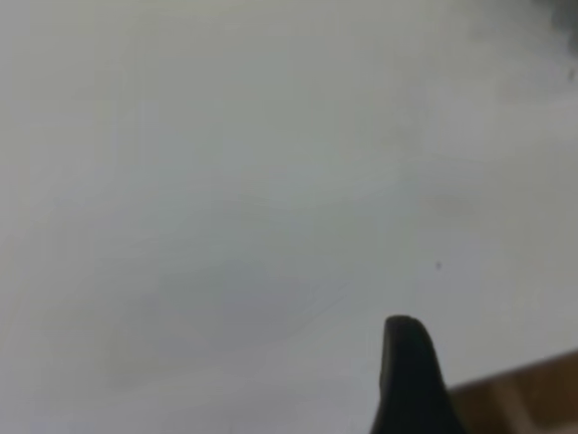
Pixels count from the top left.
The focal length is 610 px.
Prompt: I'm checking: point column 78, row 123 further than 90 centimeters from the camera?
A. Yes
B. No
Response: B

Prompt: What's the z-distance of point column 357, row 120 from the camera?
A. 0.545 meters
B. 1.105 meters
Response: A

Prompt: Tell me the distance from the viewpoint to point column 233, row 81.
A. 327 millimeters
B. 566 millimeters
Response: B

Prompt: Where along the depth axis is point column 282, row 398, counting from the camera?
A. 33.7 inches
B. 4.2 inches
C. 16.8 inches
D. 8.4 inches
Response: C

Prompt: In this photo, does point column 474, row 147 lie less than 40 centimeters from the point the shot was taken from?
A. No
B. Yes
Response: A

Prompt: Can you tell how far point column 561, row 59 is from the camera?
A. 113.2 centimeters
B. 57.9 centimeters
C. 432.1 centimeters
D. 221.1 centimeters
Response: B

